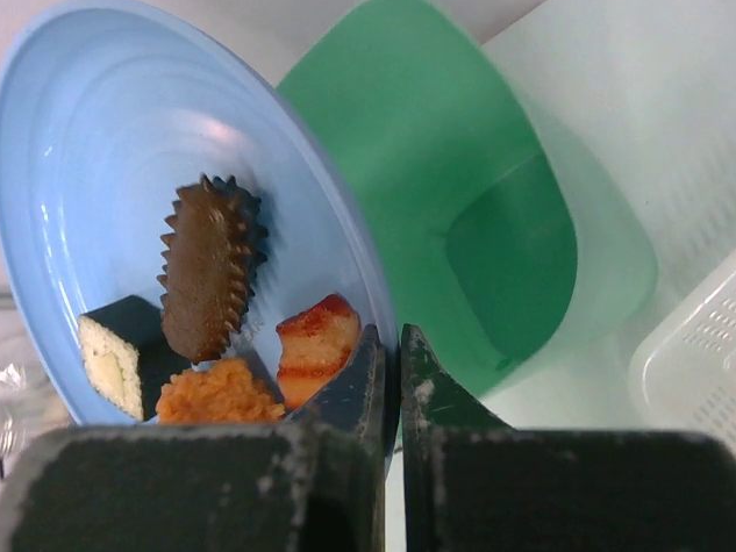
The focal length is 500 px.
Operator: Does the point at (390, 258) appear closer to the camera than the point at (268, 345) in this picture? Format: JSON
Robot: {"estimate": false}
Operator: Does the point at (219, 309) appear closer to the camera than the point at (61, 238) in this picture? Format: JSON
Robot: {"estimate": true}
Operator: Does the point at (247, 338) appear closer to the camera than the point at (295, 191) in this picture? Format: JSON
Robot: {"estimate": false}
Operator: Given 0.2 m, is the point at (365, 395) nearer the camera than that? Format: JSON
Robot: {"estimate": true}
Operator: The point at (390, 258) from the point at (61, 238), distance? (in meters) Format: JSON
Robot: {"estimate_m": 0.278}
